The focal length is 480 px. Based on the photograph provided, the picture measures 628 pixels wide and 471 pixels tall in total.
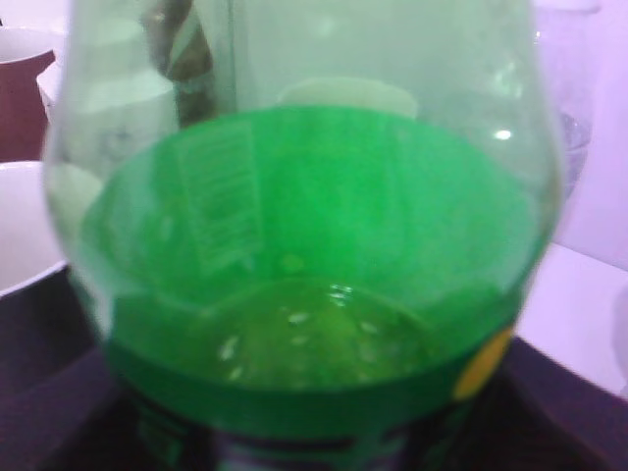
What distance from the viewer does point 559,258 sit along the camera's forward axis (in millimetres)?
280

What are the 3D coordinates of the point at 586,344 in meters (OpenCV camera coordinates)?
(0.127, 0.060, 0.229)

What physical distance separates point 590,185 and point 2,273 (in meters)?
0.286

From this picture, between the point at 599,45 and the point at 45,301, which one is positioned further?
the point at 599,45

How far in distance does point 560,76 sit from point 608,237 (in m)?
0.093

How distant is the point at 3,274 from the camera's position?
0.202 meters

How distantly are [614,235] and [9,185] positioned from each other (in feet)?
0.963

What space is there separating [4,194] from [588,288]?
282mm

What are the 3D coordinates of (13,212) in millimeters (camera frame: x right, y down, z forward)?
(-122, -2, 196)

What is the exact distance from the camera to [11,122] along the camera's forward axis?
0.286 meters

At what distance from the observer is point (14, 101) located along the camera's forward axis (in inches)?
11.15

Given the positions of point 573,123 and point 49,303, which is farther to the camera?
point 573,123

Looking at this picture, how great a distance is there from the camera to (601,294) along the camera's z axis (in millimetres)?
258

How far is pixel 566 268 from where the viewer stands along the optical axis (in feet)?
0.894

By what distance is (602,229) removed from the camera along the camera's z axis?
267mm

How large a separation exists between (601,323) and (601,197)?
0.067 metres

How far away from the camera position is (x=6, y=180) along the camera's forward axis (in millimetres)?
191

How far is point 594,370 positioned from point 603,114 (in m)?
0.124

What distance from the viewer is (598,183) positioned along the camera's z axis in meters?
0.258

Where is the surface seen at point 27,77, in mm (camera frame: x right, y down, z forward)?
(-168, -82, 283)
